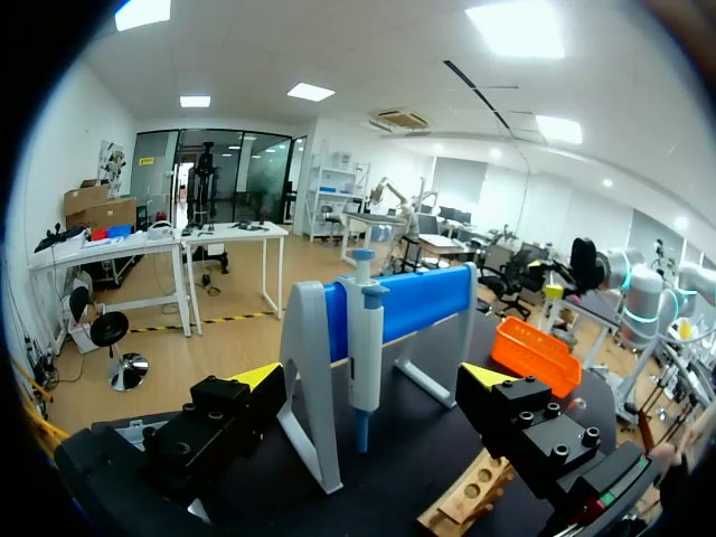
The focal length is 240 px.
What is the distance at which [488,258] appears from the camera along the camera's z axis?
3.801 metres

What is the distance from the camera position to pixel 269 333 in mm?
1709

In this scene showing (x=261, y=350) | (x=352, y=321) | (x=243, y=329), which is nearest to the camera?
(x=352, y=321)

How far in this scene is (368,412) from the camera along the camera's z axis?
8.13 inches

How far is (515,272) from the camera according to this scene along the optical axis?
90.62 inches

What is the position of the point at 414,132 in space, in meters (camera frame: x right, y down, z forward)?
(0.926, -3.072, 4.200)

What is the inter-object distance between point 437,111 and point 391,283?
3.780m

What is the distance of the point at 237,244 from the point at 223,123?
2.977 meters

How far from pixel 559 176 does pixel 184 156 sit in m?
7.962

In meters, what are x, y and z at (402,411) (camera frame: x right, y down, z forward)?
(0.059, 0.240, 0.388)

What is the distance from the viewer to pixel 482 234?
4.834m

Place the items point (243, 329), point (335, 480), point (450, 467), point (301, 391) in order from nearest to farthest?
point (335, 480)
point (450, 467)
point (301, 391)
point (243, 329)

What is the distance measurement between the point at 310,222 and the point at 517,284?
12.339 feet

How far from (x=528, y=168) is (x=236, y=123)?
6.448m

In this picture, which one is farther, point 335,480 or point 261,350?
point 261,350

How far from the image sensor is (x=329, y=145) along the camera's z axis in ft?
13.843

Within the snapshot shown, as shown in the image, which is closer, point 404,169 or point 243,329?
point 243,329

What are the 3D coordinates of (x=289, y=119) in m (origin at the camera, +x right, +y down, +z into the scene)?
(-1.772, -3.541, 4.127)

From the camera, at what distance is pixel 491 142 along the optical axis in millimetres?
3256

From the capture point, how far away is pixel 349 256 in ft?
12.845

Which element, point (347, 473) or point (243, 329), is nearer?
point (347, 473)

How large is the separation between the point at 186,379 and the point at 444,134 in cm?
501.4

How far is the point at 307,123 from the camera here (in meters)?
4.244
